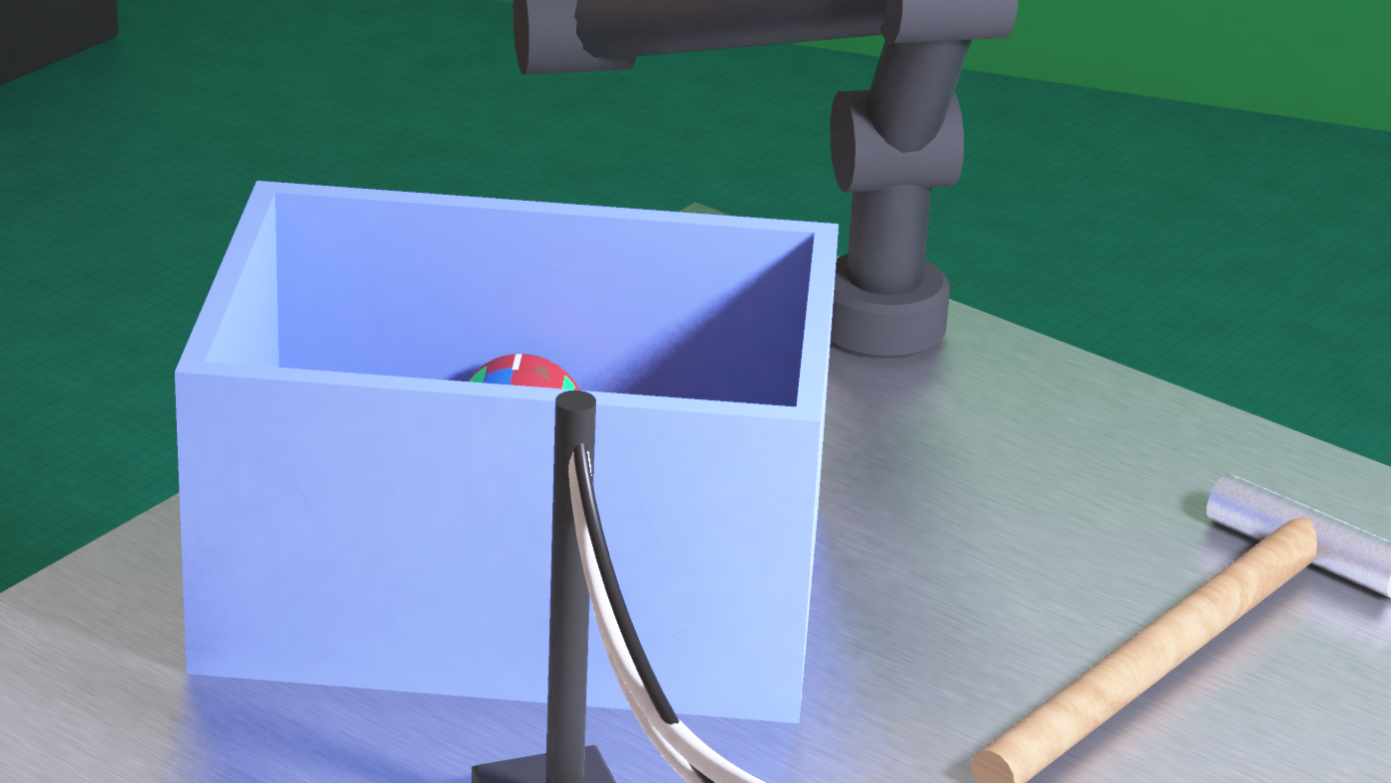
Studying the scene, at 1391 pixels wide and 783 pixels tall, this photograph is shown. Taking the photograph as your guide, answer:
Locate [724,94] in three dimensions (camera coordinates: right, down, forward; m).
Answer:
(0.038, -0.383, 4.362)

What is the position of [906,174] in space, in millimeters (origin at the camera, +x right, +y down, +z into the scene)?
(119, -122, 1902)

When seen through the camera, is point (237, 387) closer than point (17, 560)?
Yes

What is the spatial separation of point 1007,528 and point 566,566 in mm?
399

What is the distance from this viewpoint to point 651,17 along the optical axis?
1897 millimetres

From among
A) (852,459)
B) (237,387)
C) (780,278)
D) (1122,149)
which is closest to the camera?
(237,387)

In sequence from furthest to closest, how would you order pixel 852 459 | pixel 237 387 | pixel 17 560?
pixel 17 560
pixel 852 459
pixel 237 387

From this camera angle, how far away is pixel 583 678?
150.3cm

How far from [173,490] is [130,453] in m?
0.088

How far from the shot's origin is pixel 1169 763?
5.322ft

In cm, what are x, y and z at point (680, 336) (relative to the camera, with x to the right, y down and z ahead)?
(-0.8, -2.9, 175.2)

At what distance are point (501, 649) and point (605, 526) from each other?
89 mm

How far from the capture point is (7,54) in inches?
168.47

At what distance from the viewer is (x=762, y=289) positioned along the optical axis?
1734 mm

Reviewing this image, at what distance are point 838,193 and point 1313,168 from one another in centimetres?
61.6

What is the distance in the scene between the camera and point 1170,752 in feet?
5.347

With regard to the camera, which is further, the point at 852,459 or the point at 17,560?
the point at 17,560

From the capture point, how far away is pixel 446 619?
1.623 m

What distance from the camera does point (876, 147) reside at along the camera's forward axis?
188.9 cm

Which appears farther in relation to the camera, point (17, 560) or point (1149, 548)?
point (17, 560)

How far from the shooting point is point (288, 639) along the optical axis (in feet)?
5.369

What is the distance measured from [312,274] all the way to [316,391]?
0.196 m

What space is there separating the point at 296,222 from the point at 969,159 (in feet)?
8.401
